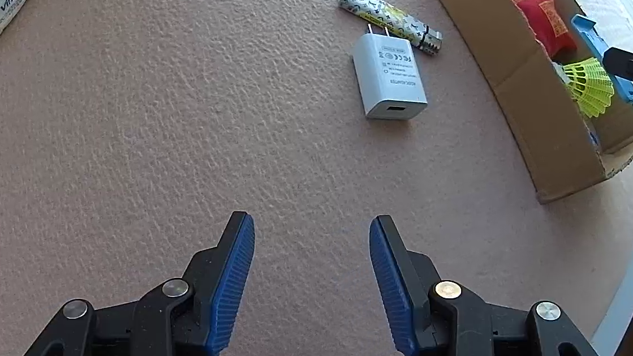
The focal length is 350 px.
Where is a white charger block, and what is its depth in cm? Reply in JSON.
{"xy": [390, 82], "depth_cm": 19.2}
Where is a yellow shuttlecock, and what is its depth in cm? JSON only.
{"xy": [591, 88], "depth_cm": 25.4}
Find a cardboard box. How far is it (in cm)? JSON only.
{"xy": [547, 123], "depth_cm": 21.1}
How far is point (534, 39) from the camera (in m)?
0.205
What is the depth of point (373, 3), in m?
0.238
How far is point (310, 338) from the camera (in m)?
0.142
